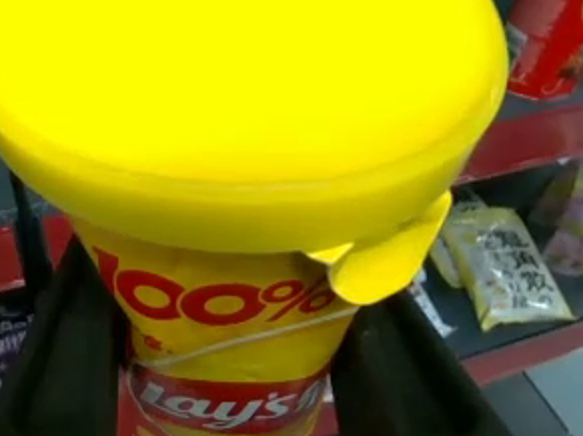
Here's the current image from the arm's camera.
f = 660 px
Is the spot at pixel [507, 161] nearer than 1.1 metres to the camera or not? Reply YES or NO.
YES
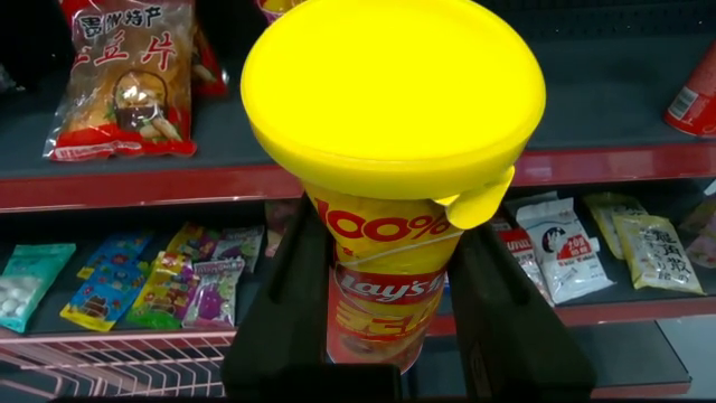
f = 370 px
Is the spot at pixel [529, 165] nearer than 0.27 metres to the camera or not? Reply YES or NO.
NO
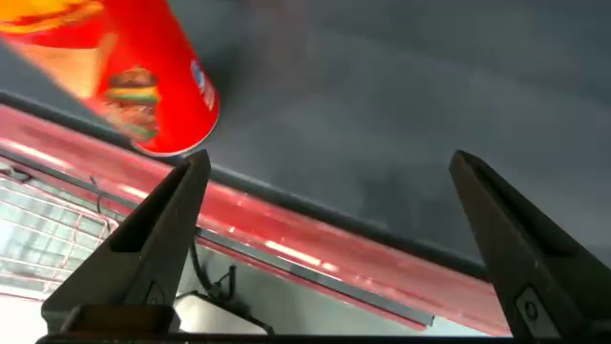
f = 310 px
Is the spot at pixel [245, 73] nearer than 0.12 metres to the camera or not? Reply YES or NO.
NO
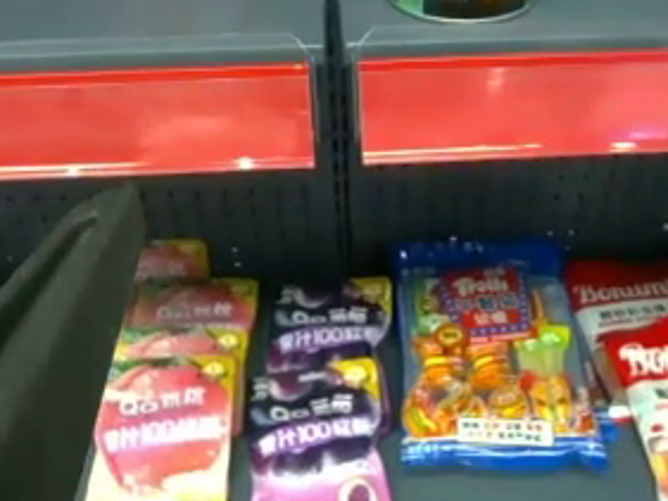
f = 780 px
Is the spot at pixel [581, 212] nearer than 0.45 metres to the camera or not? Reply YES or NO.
NO
